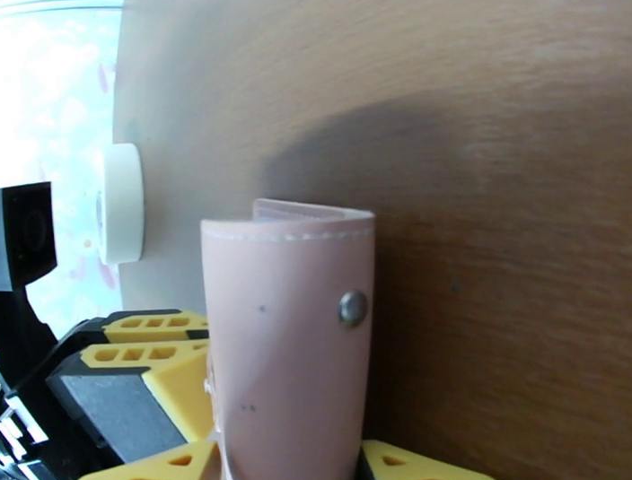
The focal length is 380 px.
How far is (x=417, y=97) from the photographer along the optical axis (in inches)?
3.03

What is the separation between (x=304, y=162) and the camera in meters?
0.11

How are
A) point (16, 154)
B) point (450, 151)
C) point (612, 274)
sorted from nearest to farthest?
point (612, 274) → point (450, 151) → point (16, 154)

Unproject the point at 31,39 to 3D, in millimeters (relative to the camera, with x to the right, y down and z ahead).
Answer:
(-437, -324, 386)

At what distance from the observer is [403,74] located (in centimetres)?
7.9

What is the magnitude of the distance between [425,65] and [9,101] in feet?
1.97

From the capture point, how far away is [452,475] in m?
0.07

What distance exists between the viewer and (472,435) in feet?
0.23

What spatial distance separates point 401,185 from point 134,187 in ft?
0.87

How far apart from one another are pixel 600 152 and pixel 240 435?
84mm

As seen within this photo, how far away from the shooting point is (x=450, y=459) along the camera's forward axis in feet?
0.25

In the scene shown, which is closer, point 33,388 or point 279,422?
point 279,422

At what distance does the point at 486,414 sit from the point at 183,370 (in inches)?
3.50

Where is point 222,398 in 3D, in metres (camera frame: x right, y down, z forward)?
(-0.018, 0.031, 0.069)

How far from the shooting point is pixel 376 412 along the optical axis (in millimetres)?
96

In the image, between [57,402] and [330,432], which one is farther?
[57,402]

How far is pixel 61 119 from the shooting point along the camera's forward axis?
44.6cm

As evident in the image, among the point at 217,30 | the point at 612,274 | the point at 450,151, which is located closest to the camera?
the point at 612,274

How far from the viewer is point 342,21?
0.09 metres

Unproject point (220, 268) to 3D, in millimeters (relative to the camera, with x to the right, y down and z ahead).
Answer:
(-16, 5, 63)

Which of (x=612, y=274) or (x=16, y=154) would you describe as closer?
(x=612, y=274)

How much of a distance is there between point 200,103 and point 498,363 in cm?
17.4

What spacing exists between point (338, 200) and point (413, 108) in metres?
0.03
